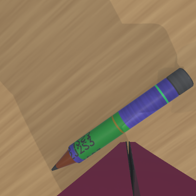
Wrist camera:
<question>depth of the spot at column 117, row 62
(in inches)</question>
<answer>It's about 5.9 in away.</answer>
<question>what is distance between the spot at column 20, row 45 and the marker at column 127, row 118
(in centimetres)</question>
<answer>About 9.7 cm, straight-line.</answer>
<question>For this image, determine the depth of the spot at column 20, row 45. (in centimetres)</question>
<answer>15.5 cm or so.</answer>
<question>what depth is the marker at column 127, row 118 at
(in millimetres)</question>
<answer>142 mm or so.</answer>
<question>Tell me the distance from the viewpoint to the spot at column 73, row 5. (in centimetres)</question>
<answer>It's 14.4 cm away.</answer>
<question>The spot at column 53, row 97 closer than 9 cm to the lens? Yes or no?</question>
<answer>no</answer>
